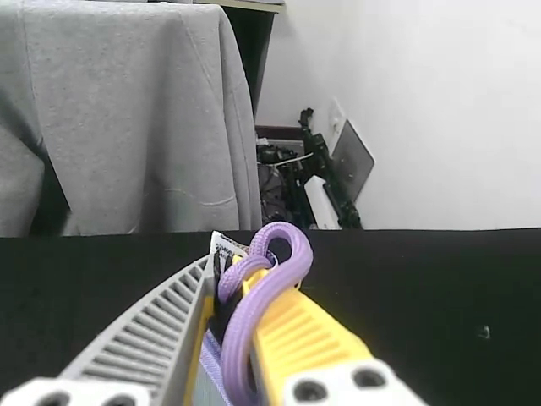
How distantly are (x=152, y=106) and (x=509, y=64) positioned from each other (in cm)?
70.6

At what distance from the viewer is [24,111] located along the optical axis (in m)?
0.519

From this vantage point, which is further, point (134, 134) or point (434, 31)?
point (434, 31)

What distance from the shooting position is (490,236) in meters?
0.568

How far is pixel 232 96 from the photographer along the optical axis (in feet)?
1.899

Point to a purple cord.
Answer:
[288, 270]

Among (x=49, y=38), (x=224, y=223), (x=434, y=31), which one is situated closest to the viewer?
(x=49, y=38)

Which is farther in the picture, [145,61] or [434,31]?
[434,31]

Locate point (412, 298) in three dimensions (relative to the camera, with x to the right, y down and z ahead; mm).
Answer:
(216, 139, 539)

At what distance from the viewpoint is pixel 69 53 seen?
0.470 meters

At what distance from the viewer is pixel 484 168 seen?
33.62 inches

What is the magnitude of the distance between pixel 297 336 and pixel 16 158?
23.11 inches

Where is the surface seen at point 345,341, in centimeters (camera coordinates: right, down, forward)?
(2.0, 3.3, 8.9)

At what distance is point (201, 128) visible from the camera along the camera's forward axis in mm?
576

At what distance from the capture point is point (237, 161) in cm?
63.3

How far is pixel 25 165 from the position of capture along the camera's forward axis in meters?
0.560

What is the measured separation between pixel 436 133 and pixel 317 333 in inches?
40.52

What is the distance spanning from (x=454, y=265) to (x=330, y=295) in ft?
0.686
